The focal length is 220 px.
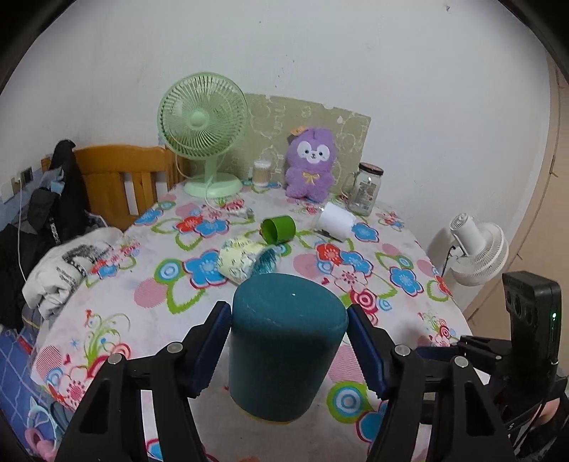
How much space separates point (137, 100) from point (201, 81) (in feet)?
1.30

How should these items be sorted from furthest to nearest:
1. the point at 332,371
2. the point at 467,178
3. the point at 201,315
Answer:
the point at 467,178 > the point at 201,315 > the point at 332,371

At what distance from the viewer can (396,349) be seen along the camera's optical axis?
7.3 centimetres

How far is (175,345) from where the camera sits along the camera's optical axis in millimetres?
72

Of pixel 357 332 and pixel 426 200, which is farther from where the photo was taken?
pixel 426 200

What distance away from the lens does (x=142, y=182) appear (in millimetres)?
649

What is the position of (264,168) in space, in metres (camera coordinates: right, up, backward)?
(-0.066, 0.241, -0.625)

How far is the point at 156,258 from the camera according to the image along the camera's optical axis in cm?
33.5

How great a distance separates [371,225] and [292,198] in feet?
0.76

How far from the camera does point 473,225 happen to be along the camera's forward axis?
571 millimetres

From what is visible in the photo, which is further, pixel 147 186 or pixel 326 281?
pixel 147 186

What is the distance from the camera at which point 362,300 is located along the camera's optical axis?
1.093ft

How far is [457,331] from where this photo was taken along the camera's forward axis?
0.29 meters

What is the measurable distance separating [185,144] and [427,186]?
2.632ft

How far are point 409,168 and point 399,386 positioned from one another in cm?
77.8

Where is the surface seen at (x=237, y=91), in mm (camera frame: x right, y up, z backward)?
(-108, 344, -380)

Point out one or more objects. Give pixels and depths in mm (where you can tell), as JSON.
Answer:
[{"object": "dark teal cup", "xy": [286, 347], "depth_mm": 93}, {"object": "purple plush", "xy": [311, 164], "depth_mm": 566}, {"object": "glass jar", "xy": [366, 188]}, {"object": "green fan", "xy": [203, 132], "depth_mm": 410}]

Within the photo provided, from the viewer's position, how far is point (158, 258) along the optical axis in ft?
1.10
